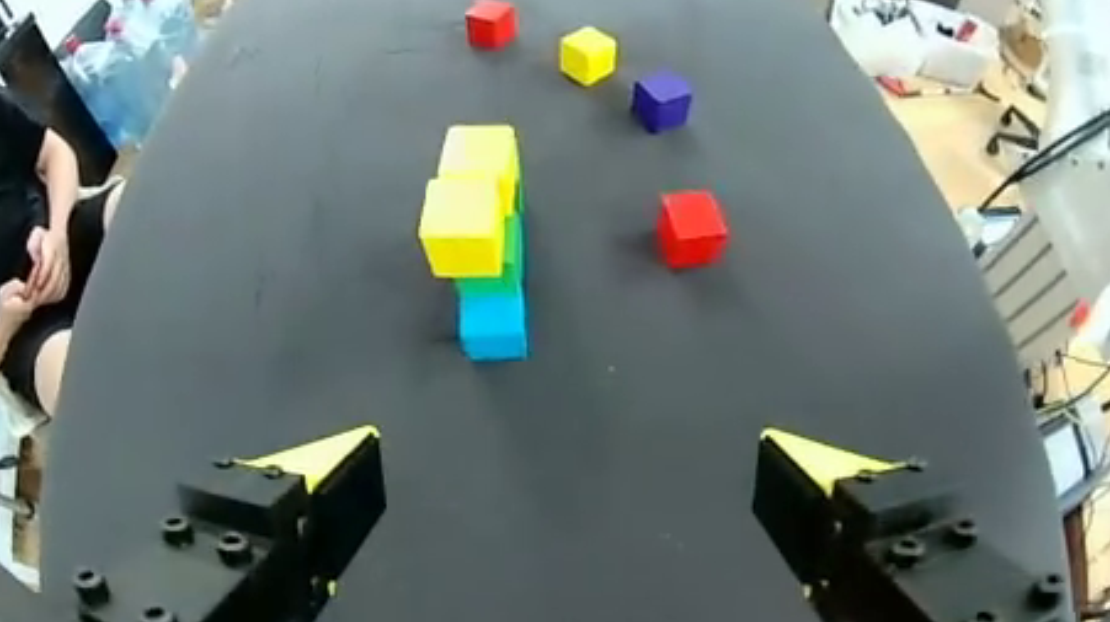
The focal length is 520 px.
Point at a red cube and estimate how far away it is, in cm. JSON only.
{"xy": [695, 232], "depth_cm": 27.5}
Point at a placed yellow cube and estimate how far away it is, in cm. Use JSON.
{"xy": [481, 151], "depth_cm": 22.2}
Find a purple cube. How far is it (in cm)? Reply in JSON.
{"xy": [660, 97], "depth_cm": 33.6}
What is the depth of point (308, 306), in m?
0.278
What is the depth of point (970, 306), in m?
0.281
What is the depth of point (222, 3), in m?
1.960
